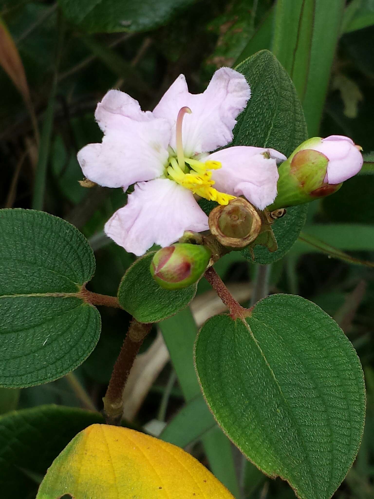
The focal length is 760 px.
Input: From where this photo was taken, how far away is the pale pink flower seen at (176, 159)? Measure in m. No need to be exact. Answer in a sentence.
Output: The camera is separated from the pale pink flower seen at (176, 159) by 0.12 metres.
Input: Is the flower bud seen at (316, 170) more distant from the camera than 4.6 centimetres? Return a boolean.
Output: True
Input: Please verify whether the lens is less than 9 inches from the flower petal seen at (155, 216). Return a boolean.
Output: True
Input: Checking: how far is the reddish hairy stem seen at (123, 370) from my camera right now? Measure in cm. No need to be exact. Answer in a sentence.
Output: The estimated depth of the reddish hairy stem seen at (123, 370) from the camera is 13 centimetres.
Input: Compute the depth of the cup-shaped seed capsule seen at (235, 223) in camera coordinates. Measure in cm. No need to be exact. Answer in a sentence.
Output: The camera sees the cup-shaped seed capsule seen at (235, 223) at a depth of 11 centimetres.
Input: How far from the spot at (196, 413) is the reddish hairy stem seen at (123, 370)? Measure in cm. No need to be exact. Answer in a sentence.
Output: The direct distance between the reddish hairy stem seen at (123, 370) and the spot at (196, 413) works out to 4 centimetres.
